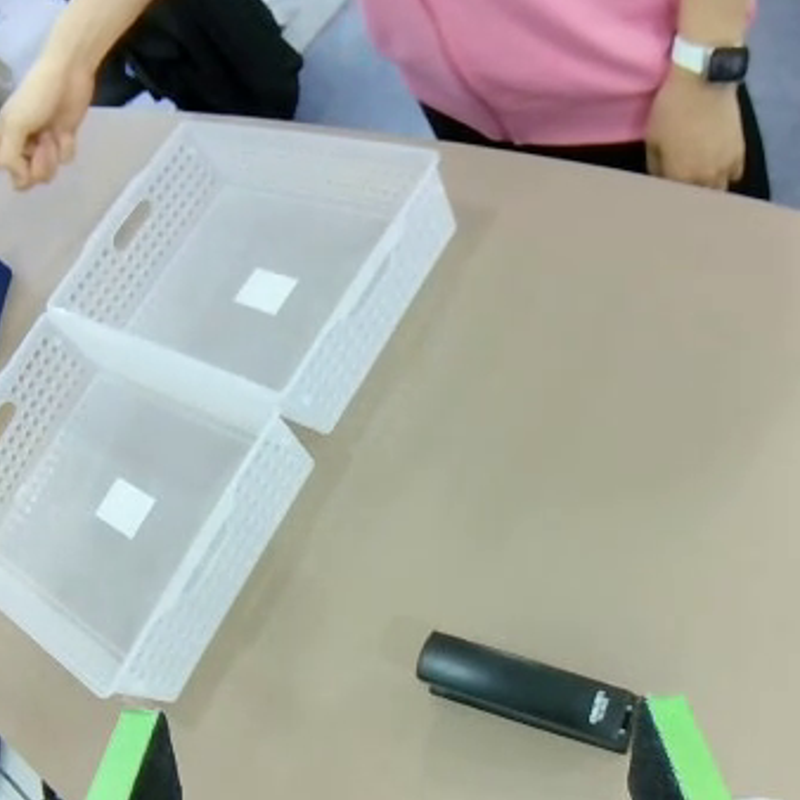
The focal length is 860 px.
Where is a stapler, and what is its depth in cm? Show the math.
Position in the image: (533, 697)
Edge pixels: (517, 720), (536, 661)
Size in the image = √((536 − 517)² + (720 − 661)²) = 62 px
Real size ≈ 3.2 cm
Distance from the camera = focal length × real size / size in the image = 860 × 3.2 / 62 = 44.4 cm
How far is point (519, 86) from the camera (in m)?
0.693
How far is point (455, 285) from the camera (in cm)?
61.1
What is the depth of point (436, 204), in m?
0.590
